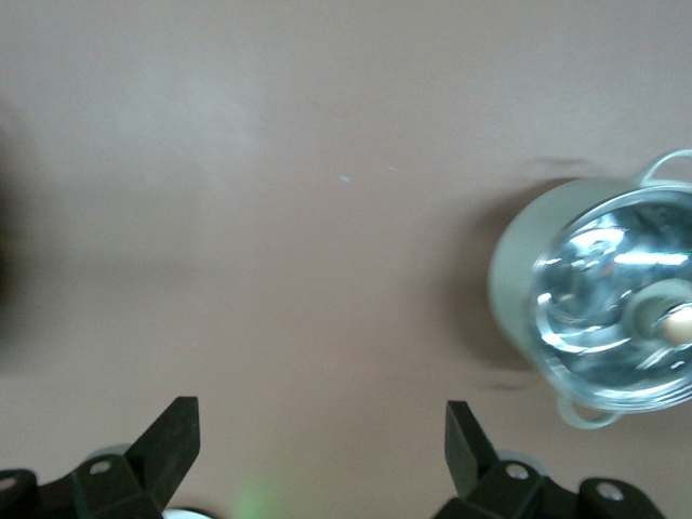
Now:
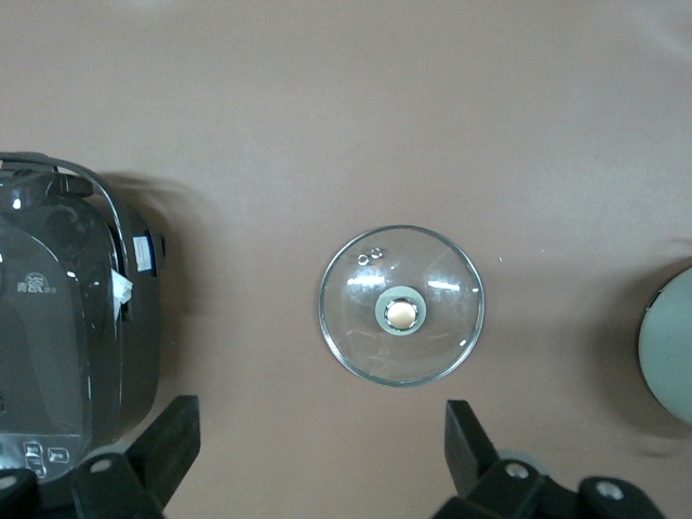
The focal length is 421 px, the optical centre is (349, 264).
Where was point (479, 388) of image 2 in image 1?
[326, 321]
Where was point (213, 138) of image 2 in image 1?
out of view
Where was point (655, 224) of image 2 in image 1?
[519, 140]
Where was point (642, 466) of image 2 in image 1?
[494, 400]
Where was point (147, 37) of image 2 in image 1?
out of view
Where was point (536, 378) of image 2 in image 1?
[386, 311]
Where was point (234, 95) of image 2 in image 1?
out of view
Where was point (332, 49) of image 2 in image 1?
out of view
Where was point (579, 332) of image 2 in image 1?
[432, 262]
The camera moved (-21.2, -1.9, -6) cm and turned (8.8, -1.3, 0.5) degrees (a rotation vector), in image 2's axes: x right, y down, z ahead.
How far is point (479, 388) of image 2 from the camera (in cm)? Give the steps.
Match in image 1: (326, 321)
Lens distortion: small
Corrected for the turn = (326, 321) rotated by (-8.8, 1.3, -0.5) degrees = (336, 389)
Parallax in x = 336 − 479 = -143 px
Pixels from centre = 336 − 349 = -13 px
Depth = (focal length × move right − pixels from centre × move ahead) / parallax = (421 × (-21.2) − (-13) × (-6)) / (-143) = (-8925.2 − 78) / (-143) = -9003.2 / (-143) = 63.0 cm
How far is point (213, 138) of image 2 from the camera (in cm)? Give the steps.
Match in image 1: out of view, so can't triangulate
Estimated depth ≈ 61.3 cm
